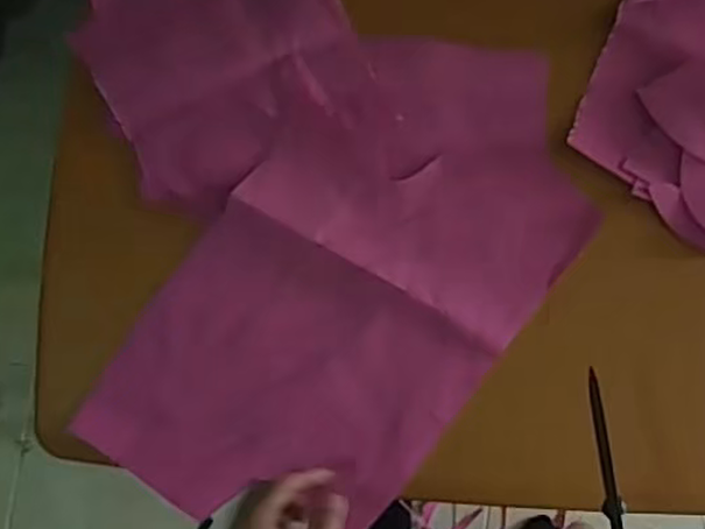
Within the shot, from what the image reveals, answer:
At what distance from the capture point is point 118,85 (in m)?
0.735

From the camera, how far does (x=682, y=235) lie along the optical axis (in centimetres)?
70.8

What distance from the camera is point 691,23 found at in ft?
2.463

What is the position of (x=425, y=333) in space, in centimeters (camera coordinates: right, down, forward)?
(6.5, 6.1, 69.1)

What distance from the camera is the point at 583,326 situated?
0.694m

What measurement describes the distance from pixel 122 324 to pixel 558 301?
386 mm

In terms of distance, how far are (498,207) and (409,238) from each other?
0.280 ft

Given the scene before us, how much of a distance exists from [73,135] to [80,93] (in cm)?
3.6

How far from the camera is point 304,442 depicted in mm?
667

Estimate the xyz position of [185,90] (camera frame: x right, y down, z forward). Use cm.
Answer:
(-14.0, -14.5, 73.4)

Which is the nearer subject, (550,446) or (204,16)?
(550,446)

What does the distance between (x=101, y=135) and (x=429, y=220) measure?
28.9 centimetres

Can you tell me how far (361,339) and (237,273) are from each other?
118mm

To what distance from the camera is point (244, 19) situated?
0.752m

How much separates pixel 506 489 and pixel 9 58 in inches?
50.08

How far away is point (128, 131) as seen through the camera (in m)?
0.733

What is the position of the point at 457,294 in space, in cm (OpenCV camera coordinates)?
(9.4, 2.7, 70.7)

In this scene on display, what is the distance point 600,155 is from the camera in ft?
2.390

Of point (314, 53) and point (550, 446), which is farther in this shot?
point (314, 53)

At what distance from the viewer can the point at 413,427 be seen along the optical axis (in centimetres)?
67.7
